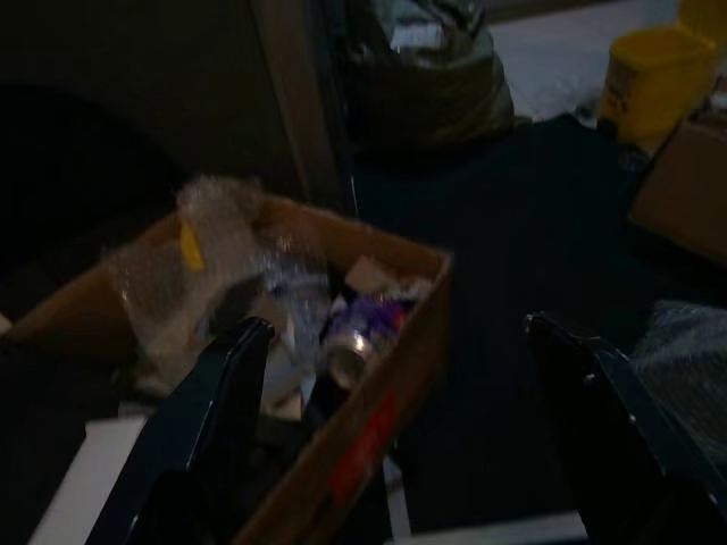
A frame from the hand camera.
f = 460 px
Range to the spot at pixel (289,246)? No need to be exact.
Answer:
20 inches.
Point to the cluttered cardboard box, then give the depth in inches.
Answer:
(375,420), 16 inches
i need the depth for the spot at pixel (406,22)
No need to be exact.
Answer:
48 inches.
